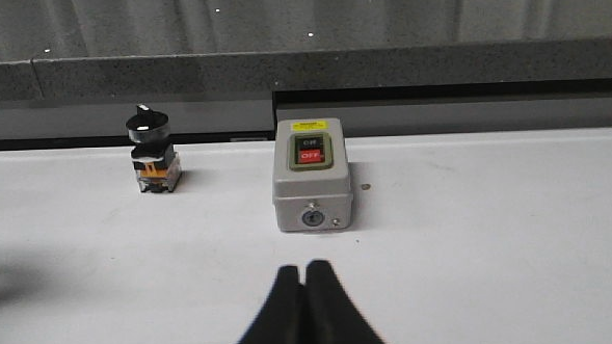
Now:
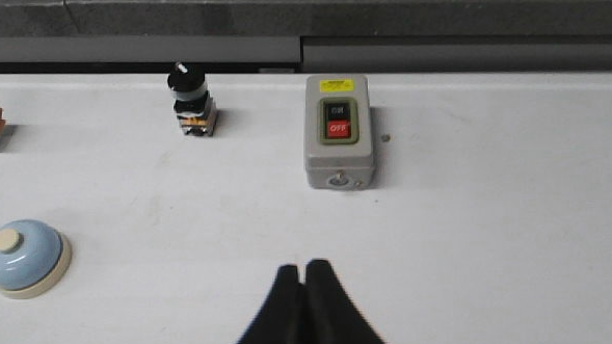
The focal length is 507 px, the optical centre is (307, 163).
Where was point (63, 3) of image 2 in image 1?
[30, 61]
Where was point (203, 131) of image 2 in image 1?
[162, 186]
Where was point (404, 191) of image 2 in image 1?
[390, 230]
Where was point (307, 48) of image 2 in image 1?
[280, 111]
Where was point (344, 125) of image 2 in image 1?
[317, 153]
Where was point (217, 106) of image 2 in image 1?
[182, 167]
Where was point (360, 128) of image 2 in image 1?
[334, 155]
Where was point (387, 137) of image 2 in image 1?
[366, 186]
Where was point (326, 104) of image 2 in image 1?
[298, 138]
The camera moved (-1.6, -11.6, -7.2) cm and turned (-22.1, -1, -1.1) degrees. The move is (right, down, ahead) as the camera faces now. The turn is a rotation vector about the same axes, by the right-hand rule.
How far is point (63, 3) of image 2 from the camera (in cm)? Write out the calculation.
Same point in image 1: (30, 61)
Lens distortion: small
Without the rotation = (30, 61) rotated by (22.1, 1, 1.1) degrees = (-2, -176)
Shift in y = -176 - 3 = -179 px
Pixels from centre = -176 - 163 = -339 px
Depth = (focal length × move down - pixels from centre × move ahead) / shift = (507 × (-11.6) - (-339) × (-7.2)) / (-179) = (-5881.2 - 2440.8) / (-179) = -8322 / (-179) = 46.5 cm
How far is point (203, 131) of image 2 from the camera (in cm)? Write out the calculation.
Same point in image 1: (162, 186)
Lens distortion: small
Without the rotation = (162, 186) rotated by (22.1, 1, 1.1) degrees = (165, -19)
Shift in y = -19 - 131 = -150 px
Pixels from centre = -19 - 163 = -182 px
Depth = (focal length × move down - pixels from centre × move ahead) / shift = (507 × (-11.6) - (-182) × (-7.2)) / (-150) = (-5881.2 - 1310.4) / (-150) = -7191.6 / (-150) = 47.9 cm
